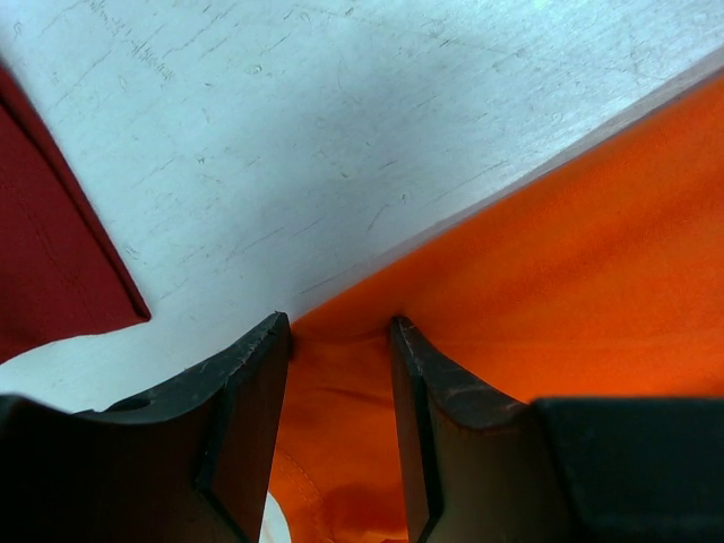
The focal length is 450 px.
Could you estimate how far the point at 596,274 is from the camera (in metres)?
0.130

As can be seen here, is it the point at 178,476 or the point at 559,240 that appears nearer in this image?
the point at 178,476

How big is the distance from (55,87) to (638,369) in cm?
20.2

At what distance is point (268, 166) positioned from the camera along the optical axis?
0.134 m

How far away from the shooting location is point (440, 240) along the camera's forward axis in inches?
5.25

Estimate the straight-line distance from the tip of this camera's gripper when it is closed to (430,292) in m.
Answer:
0.033

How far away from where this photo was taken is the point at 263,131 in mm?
129

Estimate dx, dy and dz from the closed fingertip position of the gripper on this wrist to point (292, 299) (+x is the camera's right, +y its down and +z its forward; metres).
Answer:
(-0.016, -0.009, 0.004)

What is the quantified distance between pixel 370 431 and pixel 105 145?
0.135 m

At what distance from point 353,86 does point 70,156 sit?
9.6 cm

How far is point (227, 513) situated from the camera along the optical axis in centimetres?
8.1

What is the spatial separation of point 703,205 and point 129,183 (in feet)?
0.552

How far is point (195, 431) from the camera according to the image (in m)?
0.065

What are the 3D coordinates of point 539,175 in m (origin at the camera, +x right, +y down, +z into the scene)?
(0.051, -0.027, 0.121)

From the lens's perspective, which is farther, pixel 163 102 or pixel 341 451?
pixel 341 451

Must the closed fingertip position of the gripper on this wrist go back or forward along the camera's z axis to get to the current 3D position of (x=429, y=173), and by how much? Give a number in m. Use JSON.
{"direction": "back", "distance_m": 0.023}

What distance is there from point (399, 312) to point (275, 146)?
0.213 feet

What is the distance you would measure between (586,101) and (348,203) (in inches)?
2.69

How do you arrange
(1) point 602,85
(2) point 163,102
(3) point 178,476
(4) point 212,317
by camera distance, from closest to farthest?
(3) point 178,476
(1) point 602,85
(2) point 163,102
(4) point 212,317

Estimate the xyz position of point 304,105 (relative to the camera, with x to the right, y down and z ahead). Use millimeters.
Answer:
(-14, -48, 124)

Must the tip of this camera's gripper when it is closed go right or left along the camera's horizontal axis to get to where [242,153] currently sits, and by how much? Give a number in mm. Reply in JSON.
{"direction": "left", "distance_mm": 28}

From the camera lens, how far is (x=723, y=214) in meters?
0.116

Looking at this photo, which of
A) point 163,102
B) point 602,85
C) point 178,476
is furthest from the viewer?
point 163,102

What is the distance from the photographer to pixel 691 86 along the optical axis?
10.6 cm

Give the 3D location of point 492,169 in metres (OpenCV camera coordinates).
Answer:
(0.039, -0.030, 0.123)

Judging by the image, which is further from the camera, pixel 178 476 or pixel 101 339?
pixel 101 339

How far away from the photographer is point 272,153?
0.132 meters
